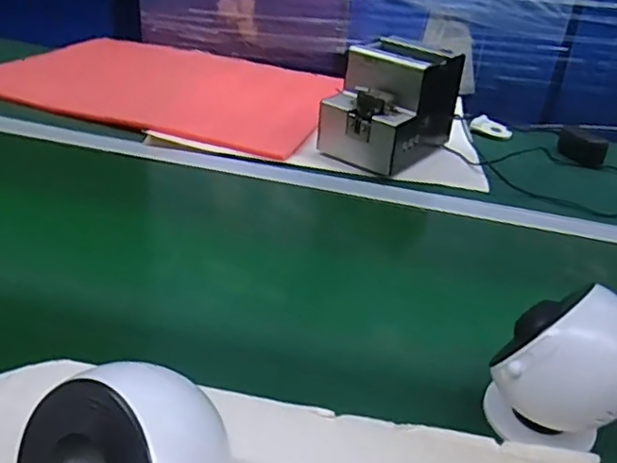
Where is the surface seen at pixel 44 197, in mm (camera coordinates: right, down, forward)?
(-519, -66, 1232)

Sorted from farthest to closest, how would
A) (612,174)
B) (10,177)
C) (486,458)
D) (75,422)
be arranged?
(10,177), (612,174), (486,458), (75,422)

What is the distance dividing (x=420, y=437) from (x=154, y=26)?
1.053 m

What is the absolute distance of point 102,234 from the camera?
51.31 inches

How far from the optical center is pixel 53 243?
1.253m

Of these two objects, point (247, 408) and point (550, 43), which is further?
point (550, 43)

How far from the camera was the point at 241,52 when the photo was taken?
1.234 meters

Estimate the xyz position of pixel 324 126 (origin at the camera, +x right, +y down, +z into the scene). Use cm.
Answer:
(2.3, -15.0, 86.1)

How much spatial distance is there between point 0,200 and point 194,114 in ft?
1.403

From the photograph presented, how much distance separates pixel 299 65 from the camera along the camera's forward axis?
4.037 feet

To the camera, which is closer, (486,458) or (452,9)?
(486,458)

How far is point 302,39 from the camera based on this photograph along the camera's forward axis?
1200 mm

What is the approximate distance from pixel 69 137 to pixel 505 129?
0.693 meters

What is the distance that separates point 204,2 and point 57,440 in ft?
3.395

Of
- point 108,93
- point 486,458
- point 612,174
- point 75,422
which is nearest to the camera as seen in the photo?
point 75,422

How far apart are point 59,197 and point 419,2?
808mm

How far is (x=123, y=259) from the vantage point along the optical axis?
4.379 feet

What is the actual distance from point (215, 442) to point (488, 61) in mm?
1002

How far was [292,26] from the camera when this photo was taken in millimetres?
1191

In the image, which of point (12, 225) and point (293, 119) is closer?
point (293, 119)

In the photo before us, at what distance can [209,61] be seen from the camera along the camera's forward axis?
47.97 inches

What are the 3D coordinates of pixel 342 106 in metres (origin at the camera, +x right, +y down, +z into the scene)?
(0.047, -0.172, 0.832)

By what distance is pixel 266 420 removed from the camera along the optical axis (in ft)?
1.417
